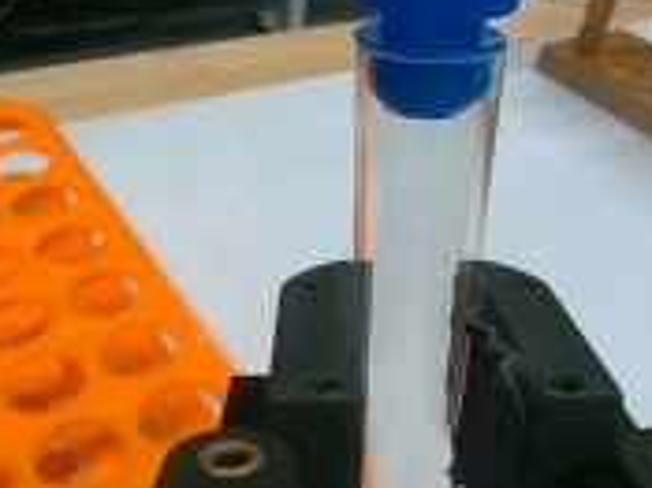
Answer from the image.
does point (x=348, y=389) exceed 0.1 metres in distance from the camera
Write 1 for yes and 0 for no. 0
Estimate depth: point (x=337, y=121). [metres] 0.39 metres
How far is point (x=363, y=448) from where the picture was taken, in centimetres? 8 centimetres
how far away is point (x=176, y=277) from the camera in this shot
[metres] 0.29 metres
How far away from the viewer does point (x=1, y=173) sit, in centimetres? 25 centimetres
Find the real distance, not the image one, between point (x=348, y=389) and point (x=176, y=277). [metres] 0.22 metres
